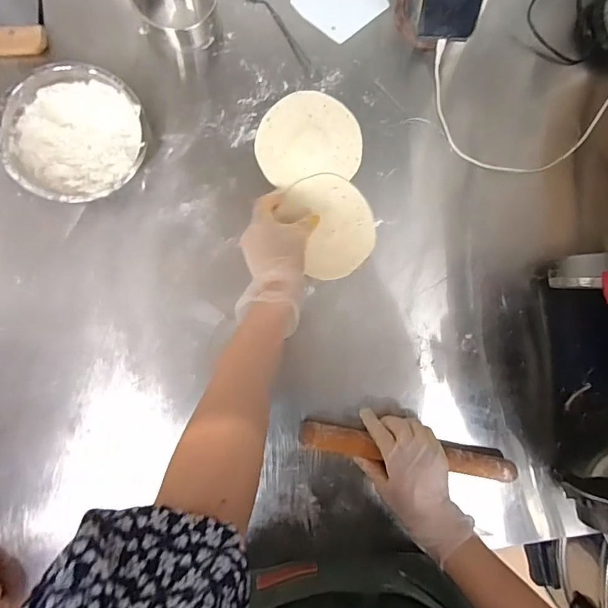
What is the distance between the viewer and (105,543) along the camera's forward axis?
1.026 ft

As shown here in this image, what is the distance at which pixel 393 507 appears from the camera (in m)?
0.534

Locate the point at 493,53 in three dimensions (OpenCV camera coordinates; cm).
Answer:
(35.6, -46.9, 74.8)

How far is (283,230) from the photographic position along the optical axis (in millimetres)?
494

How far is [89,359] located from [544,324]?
27.04 inches

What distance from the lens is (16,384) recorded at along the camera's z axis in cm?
55.5

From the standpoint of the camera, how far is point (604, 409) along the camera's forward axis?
66.4 cm

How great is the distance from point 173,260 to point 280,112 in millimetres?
230

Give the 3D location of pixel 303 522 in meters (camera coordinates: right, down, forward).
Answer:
(0.003, 0.266, 0.586)

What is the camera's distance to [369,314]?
0.823 meters

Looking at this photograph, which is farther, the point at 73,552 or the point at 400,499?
the point at 400,499

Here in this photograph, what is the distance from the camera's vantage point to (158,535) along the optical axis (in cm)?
32.1

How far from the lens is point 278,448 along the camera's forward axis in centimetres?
57.7

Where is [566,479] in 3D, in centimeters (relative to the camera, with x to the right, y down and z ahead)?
(36.0, 23.6, 60.8)

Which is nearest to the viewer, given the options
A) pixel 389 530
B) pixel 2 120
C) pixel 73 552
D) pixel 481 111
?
pixel 73 552

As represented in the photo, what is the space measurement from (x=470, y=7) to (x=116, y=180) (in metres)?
0.469

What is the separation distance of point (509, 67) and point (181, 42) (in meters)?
0.582

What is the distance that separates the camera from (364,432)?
1.847ft

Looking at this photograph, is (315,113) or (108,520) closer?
(108,520)

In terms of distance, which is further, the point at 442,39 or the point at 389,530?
the point at 389,530

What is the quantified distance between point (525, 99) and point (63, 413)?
89.1cm

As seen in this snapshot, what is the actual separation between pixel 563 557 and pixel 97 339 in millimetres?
905

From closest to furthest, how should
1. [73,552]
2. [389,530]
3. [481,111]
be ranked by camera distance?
[73,552] → [389,530] → [481,111]
